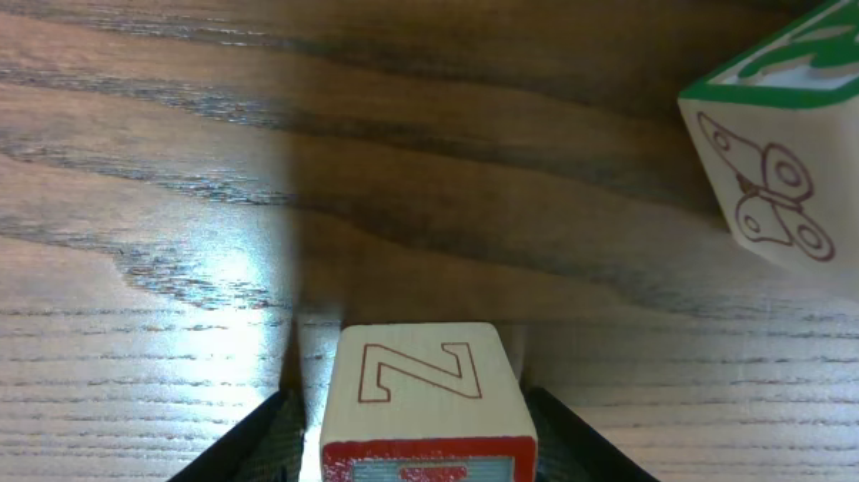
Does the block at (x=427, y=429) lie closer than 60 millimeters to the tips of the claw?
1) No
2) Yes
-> 2
